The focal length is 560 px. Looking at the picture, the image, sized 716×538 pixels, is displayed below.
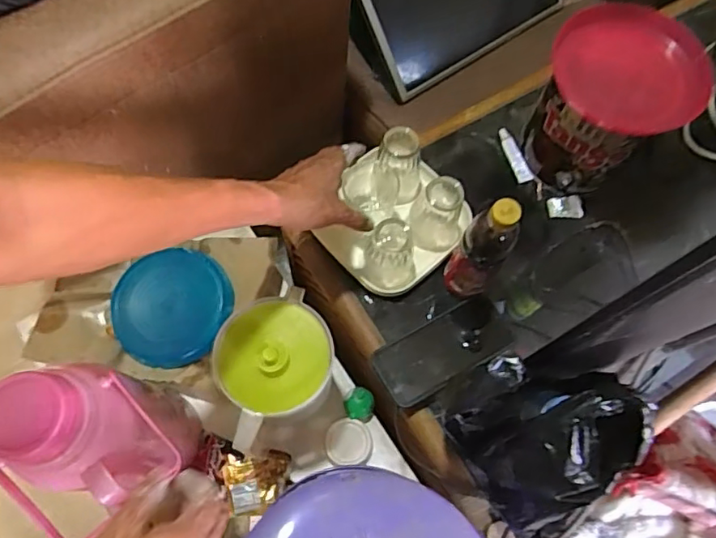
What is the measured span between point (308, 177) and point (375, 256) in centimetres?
14.4

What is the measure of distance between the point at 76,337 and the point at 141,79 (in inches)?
14.99

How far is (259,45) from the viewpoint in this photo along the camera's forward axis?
0.72 metres

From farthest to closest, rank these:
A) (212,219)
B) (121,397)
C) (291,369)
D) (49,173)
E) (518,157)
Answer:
1. (518,157)
2. (291,369)
3. (121,397)
4. (212,219)
5. (49,173)

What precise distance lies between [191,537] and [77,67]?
0.46 m

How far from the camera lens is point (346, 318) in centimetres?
69.7

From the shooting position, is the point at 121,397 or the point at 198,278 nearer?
the point at 121,397

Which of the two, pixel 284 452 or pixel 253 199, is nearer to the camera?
pixel 253 199

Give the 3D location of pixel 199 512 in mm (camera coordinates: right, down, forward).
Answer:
(-123, 189, 432)

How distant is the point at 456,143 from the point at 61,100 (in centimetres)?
50.2

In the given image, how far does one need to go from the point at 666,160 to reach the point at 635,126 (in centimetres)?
23.3

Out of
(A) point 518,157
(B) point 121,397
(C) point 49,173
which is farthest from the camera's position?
(A) point 518,157

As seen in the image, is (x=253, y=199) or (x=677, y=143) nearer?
(x=253, y=199)

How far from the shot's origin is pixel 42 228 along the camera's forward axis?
13.80 inches

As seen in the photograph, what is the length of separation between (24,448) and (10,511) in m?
0.71

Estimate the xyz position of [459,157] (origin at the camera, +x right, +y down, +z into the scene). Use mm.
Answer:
(146, -160, 801)

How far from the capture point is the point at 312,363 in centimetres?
64.0

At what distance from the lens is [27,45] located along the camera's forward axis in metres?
0.56

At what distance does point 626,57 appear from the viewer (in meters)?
0.65

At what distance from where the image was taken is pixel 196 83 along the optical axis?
698 millimetres

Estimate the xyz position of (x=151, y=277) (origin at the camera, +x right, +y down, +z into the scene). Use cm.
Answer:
(-30.1, 1.2, 81.1)

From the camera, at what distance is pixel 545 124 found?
2.308 ft

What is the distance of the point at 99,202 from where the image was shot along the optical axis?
37.9cm
